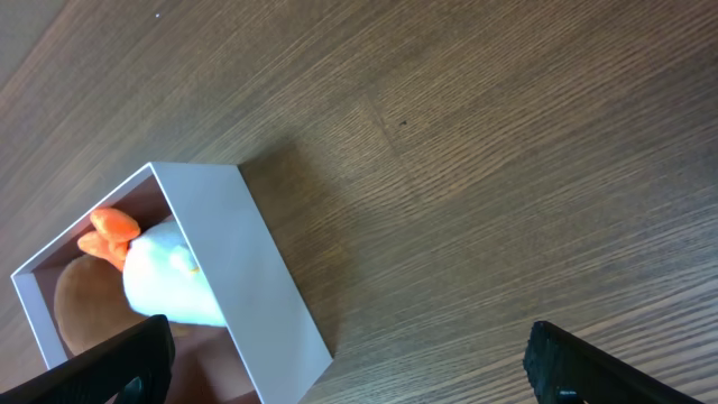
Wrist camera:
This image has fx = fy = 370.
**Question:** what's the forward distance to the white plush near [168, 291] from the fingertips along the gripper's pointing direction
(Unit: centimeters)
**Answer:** 15.2

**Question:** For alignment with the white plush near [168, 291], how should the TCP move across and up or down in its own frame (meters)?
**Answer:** left: 0.145; down: 0.108

